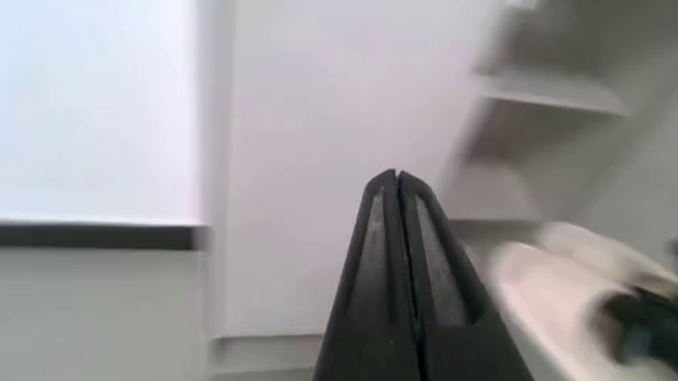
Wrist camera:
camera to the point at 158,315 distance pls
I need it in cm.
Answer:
Roughly 82.0 cm.
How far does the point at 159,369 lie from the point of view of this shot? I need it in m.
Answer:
Roughly 0.755 m.
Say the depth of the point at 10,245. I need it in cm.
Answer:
Roughly 82.8 cm.
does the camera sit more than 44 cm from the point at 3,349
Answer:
Yep.
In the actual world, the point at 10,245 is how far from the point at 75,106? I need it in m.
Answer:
Roughly 0.335 m.
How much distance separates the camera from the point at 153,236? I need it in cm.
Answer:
Roughly 82.0 cm.
